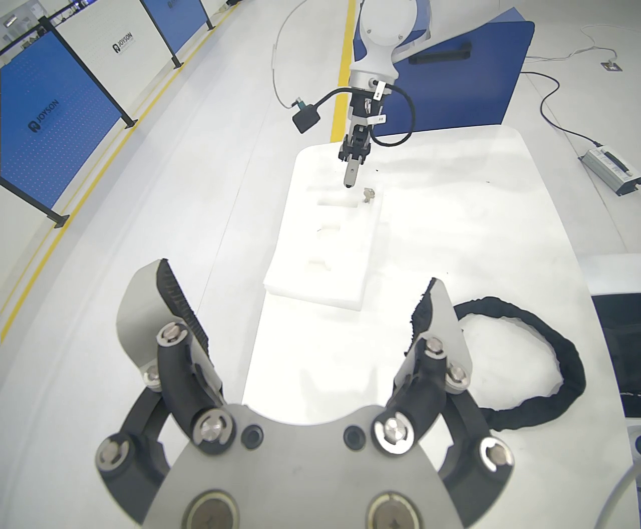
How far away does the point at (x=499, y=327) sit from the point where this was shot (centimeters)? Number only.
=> 38.7
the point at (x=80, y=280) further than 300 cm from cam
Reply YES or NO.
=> NO
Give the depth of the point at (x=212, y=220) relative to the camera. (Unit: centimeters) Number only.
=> 159.5
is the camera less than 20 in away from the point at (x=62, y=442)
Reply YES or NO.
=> NO
